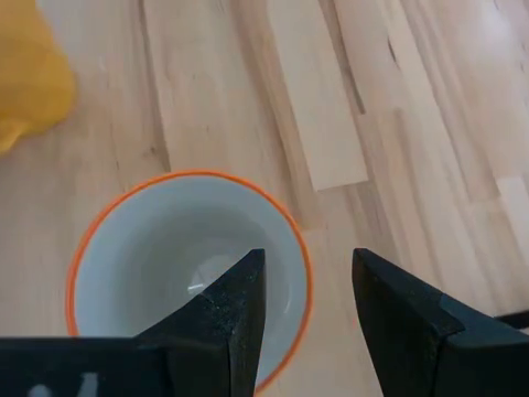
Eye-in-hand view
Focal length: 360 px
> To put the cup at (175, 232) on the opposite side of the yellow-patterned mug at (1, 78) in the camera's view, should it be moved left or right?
left
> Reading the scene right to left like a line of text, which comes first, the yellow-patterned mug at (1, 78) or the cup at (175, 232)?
the cup
